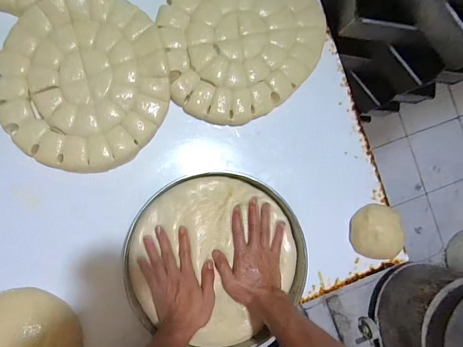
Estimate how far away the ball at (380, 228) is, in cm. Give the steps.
Edges: (376, 203), (376, 259)
Real size ≈ 11.0 cm
Size in pixels = 259 - 203 = 56 px
Focal length ≈ 300 px
Depth = focal length · real size / size in pixels = 300 · 11.0 / 56 = 58.9 cm
